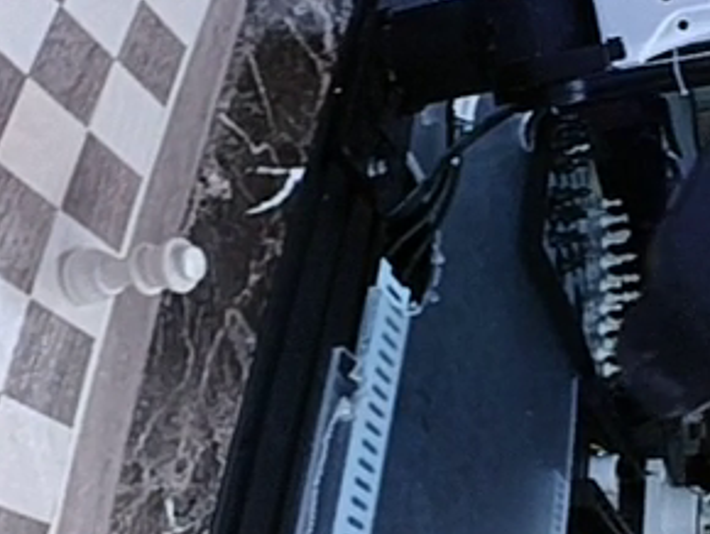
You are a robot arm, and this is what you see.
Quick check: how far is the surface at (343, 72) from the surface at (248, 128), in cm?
roughly 10.9 centimetres
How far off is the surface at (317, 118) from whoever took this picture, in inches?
roughly 17.7 inches
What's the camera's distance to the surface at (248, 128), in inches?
roughly 15.4 inches
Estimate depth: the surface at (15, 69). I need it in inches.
roughly 9.4 inches
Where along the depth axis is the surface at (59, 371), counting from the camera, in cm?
roughly 24.6 centimetres
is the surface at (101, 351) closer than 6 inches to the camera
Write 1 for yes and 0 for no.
0
